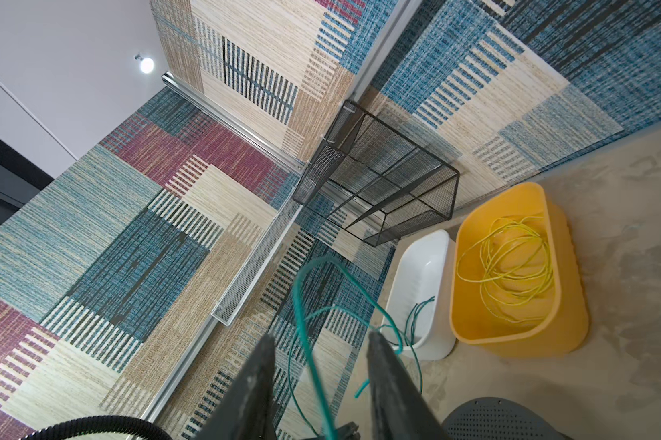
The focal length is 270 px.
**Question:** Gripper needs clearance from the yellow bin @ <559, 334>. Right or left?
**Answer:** left

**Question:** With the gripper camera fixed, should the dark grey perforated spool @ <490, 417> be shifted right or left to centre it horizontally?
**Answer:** left

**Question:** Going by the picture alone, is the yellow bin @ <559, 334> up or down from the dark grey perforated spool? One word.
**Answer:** up

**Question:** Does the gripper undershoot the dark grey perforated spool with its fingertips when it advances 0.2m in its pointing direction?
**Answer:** no

